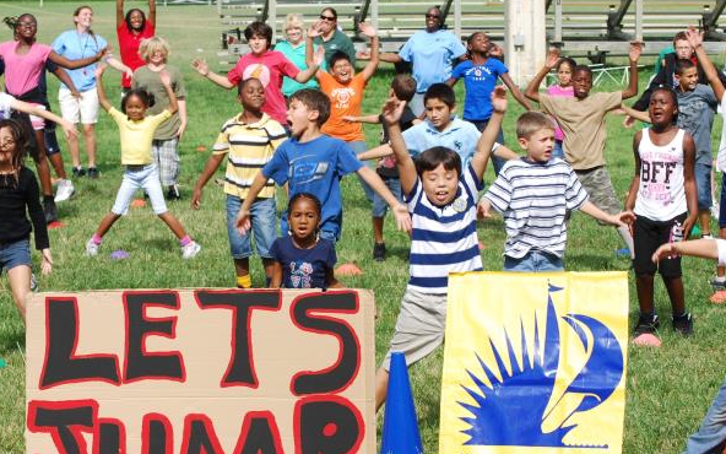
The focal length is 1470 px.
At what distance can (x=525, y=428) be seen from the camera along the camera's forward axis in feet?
22.6

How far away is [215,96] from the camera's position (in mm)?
26361

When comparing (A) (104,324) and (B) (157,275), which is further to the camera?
(B) (157,275)

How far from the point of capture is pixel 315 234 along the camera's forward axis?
29.2ft

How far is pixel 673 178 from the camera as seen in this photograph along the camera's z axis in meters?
10.4

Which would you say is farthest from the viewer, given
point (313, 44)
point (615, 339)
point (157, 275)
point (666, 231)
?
point (313, 44)

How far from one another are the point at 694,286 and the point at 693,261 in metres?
1.12

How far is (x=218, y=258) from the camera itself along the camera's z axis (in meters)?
13.3

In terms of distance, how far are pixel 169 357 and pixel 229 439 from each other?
479 mm

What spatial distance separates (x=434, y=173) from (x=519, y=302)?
4.06 feet

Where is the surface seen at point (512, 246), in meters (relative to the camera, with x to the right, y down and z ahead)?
(0.92, 0.12, 9.17)

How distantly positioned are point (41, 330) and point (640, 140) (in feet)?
17.1

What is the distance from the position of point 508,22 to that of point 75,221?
40.7 feet

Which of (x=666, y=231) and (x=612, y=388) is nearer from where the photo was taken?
(x=612, y=388)

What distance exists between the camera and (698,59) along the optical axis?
12457 millimetres

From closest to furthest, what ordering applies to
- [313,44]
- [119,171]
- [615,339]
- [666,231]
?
[615,339] → [666,231] → [313,44] → [119,171]

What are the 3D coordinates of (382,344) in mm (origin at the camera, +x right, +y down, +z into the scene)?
(130, 803, 10149)

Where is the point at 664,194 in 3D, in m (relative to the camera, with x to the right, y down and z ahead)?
(2.10, -0.23, 10.38)

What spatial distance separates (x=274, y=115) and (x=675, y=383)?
6.35m

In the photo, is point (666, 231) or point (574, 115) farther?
point (574, 115)

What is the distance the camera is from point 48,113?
12.0m

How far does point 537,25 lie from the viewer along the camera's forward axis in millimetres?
25670

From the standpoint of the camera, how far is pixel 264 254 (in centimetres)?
1136
